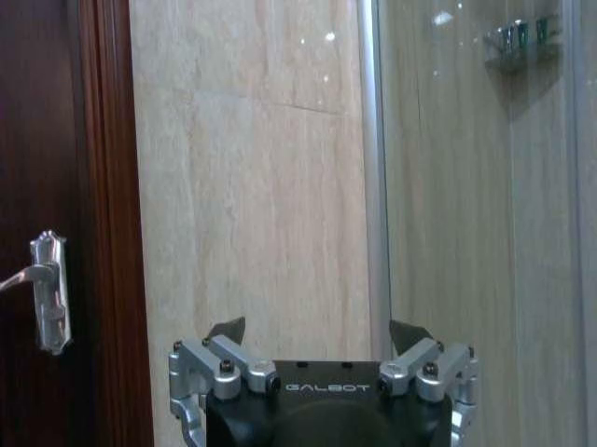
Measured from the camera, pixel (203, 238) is 59.4 centimetres away.
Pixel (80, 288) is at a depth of 51.3 centimetres.
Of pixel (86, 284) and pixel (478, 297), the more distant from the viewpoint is pixel (478, 297).
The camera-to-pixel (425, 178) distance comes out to 64.6 centimetres.
